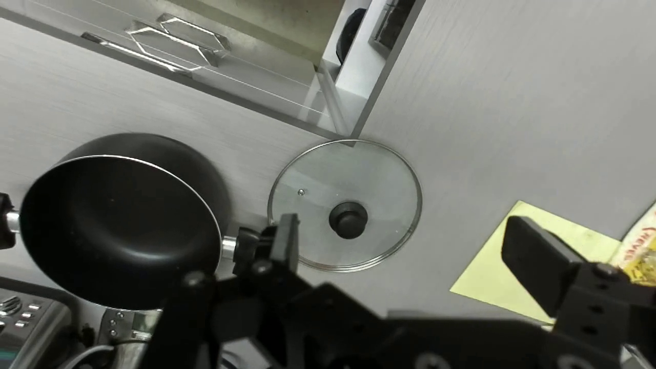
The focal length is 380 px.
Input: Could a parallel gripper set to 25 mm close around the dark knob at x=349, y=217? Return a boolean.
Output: False
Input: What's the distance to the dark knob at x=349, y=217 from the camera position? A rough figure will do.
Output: 571 mm or so.
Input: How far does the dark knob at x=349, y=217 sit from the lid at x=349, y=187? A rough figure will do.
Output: Straight line: 50 mm.
